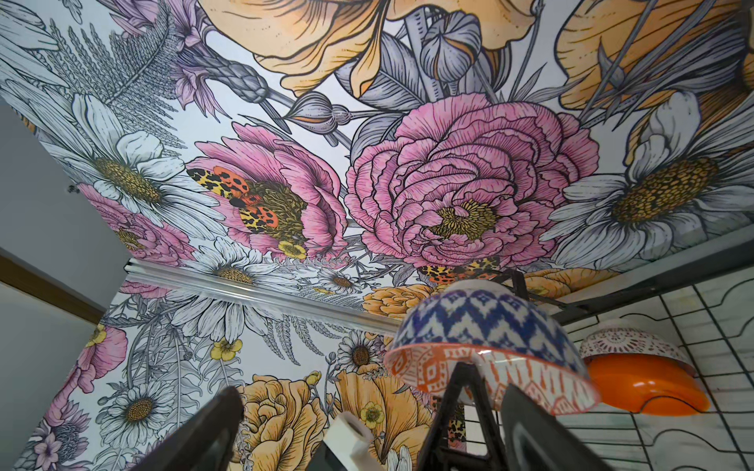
[INFO] gripper advance to level with the plain orange bowl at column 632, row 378: 6.1 in
[INFO] lateral gap from the jaws to the plain orange bowl: 12.7 in right
